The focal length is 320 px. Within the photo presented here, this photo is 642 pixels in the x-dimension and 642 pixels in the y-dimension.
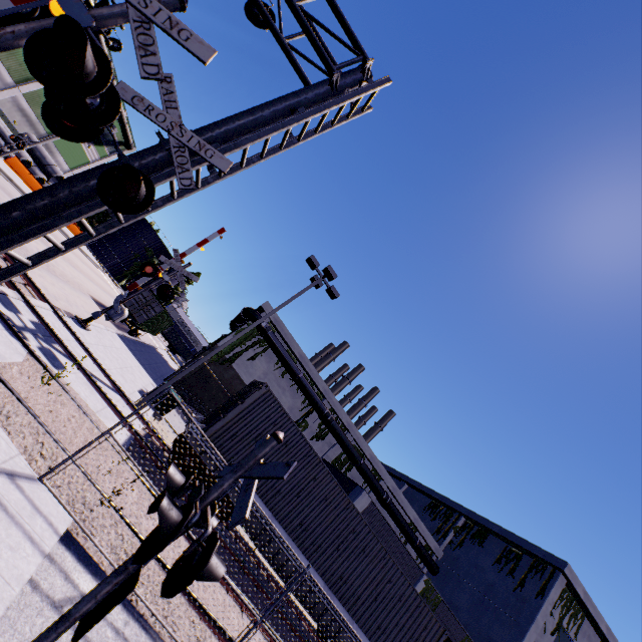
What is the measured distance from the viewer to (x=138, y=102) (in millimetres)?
4680

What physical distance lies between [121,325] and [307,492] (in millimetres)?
24327

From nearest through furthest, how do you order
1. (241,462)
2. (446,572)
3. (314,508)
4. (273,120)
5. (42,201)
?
(241,462) → (42,201) → (273,120) → (314,508) → (446,572)

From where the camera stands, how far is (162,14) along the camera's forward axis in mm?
3859

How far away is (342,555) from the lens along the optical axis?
1156 cm

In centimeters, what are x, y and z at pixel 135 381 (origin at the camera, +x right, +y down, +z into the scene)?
(-900, 295, 1562)

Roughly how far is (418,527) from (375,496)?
6145mm

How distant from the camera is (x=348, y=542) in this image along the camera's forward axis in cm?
1173

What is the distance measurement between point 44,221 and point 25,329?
17.6 feet

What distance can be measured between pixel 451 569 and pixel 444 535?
3185 mm

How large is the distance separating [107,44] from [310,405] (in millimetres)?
27253

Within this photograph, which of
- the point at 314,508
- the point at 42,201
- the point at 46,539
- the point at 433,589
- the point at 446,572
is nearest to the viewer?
the point at 46,539

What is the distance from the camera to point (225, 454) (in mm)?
10555

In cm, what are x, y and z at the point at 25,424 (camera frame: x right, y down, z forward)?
(-473, 166, 514)

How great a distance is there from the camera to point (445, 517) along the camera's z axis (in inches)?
1427

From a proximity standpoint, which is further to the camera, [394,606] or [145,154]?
[394,606]

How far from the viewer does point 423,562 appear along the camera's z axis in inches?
1232

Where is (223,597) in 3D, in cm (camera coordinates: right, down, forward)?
(-233, 658, 765)

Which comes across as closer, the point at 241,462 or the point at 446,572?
the point at 241,462

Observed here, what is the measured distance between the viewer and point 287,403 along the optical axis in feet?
96.7

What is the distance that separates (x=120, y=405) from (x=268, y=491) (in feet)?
18.8

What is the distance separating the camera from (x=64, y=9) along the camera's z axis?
348 centimetres

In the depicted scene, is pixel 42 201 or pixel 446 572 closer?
pixel 42 201
